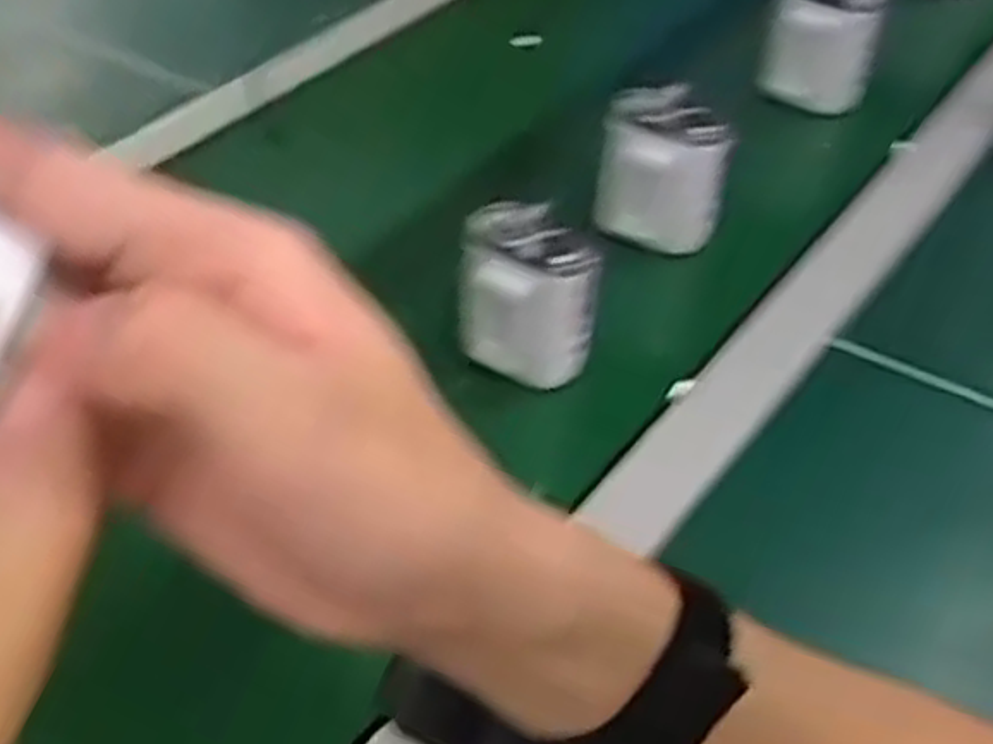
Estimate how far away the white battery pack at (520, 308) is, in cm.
60.5
